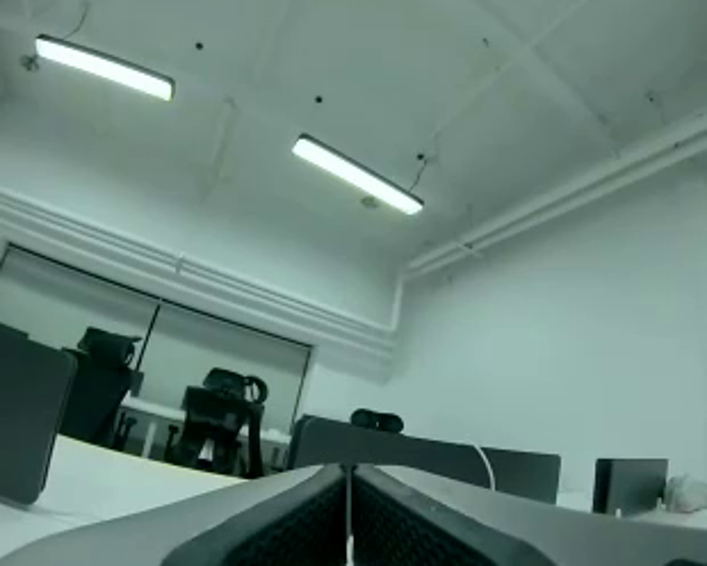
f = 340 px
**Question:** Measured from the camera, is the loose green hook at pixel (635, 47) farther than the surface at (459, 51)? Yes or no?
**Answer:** Not in view

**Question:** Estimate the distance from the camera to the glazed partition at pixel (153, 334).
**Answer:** Approximately 3.46 meters

